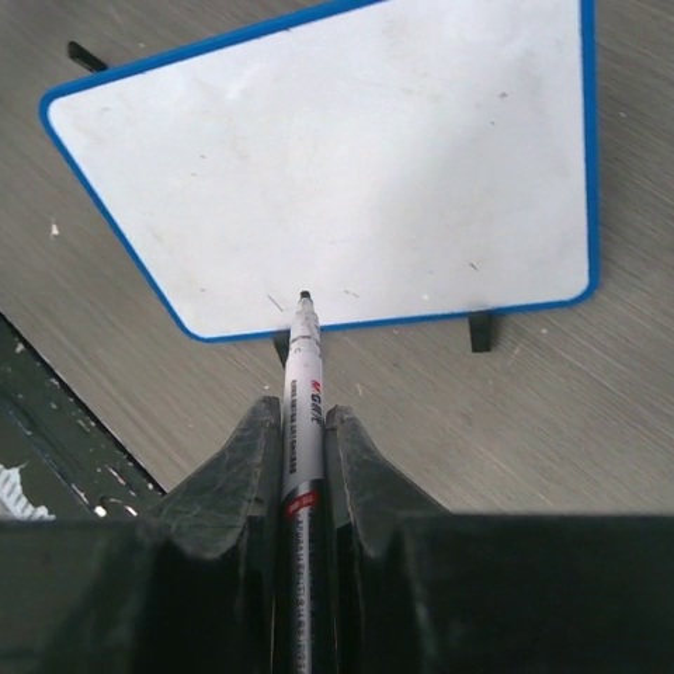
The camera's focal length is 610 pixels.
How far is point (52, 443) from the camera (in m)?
0.560
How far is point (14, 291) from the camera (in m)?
0.590
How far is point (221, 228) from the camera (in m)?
0.393
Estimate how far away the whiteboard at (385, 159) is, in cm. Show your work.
True size ≈ 29.6 cm
Opposite edges: (89, 189), (592, 139)
Apparent size = √((592 - 89)² + (189 - 139)²) = 505 px
Depth = focal length × true size / apparent size = 610 × 29.6 / 505 = 35.8 cm
